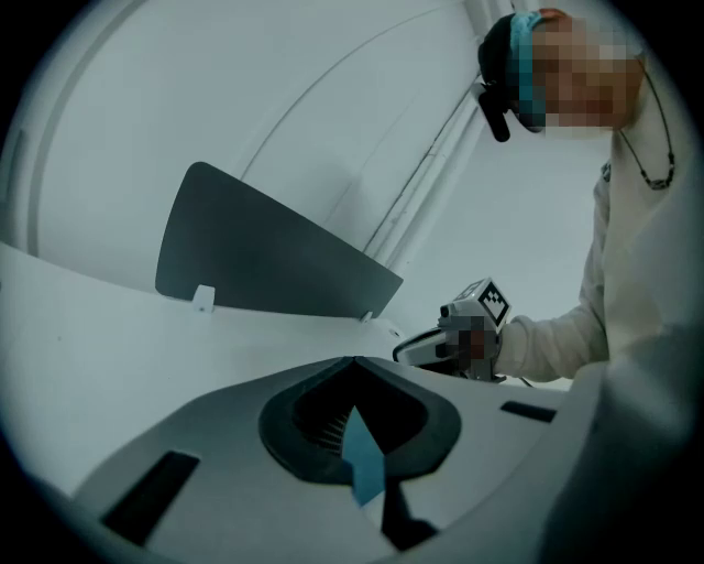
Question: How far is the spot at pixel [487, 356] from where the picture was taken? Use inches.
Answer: 7.0 inches.

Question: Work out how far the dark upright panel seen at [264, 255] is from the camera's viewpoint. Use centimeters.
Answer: 30.2 centimeters.

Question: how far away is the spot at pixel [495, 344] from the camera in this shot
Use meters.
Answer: 0.178 meters.

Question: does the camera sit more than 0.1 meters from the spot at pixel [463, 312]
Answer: Yes.

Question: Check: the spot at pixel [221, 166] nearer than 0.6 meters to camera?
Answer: Yes.

